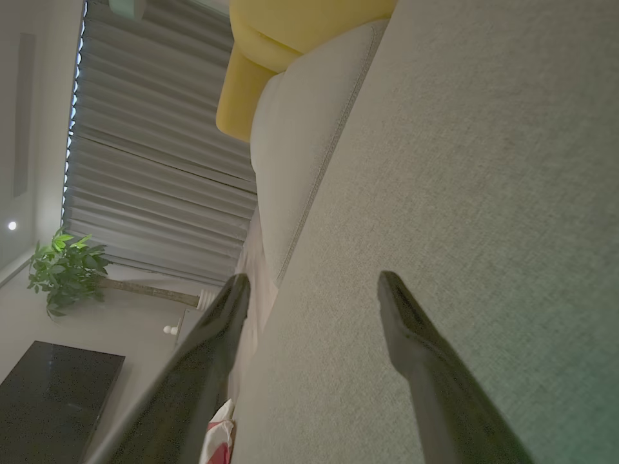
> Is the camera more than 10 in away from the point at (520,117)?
no
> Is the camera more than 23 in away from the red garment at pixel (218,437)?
no
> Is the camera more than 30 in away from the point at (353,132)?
no
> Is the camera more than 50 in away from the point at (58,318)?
yes
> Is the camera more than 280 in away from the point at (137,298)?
no
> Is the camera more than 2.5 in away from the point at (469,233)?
yes
